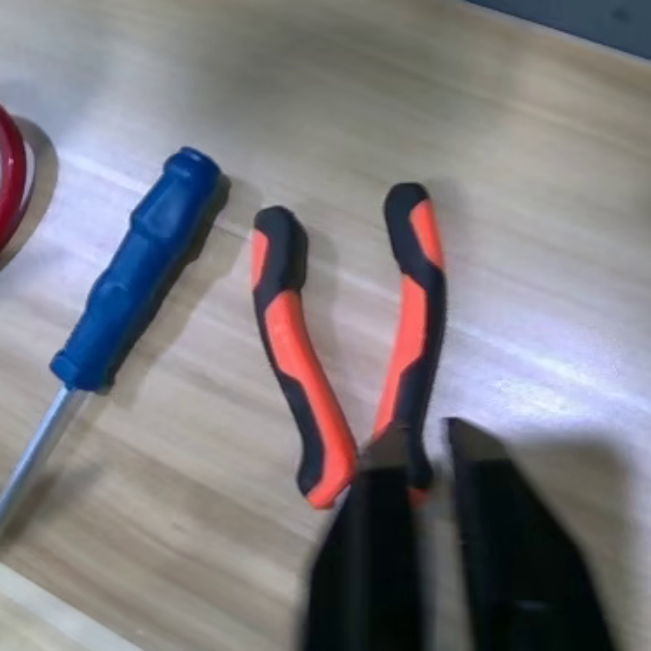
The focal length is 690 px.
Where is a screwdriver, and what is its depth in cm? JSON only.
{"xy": [126, 295], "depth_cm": 22.4}
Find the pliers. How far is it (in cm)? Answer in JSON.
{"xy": [327, 461], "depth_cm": 20.7}
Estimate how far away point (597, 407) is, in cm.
20.3
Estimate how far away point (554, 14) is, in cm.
21.3
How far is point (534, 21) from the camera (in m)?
0.217
